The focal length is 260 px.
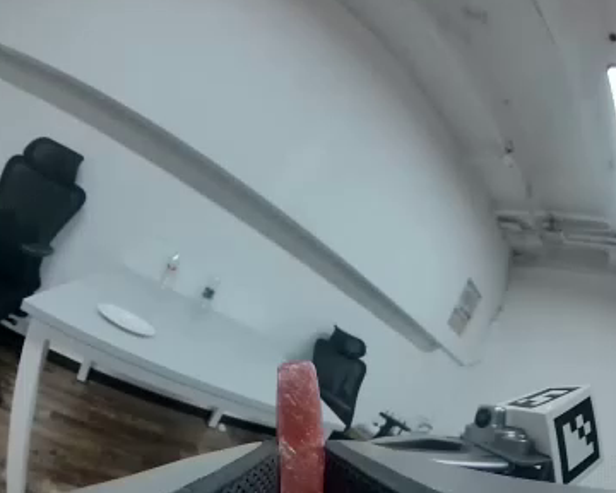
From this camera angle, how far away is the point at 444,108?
2135 millimetres

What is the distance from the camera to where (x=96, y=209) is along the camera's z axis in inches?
47.97

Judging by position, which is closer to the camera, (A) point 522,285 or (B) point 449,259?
(B) point 449,259

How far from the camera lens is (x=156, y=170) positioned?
1.37 metres

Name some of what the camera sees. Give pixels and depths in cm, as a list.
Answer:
- meat (302, 440): 8.5 cm

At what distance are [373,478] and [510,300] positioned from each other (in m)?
3.83

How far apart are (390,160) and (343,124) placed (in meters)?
0.46

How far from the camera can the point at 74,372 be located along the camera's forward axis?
42.38 inches

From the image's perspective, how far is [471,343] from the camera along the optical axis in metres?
2.66

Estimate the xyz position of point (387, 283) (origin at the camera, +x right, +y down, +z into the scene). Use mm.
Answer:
(618, 268, 1959)

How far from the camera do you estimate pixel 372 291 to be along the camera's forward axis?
2.07m

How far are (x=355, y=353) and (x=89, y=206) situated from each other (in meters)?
1.94

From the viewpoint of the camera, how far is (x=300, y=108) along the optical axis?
5.287 feet

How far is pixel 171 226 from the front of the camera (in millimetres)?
1413

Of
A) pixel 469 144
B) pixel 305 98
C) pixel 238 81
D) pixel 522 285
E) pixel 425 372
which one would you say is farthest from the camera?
pixel 522 285

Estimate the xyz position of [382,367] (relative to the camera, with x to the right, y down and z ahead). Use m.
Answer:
(0.715, 1.095, 2.183)

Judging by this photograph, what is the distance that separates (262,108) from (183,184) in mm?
628

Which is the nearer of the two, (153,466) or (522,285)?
(153,466)
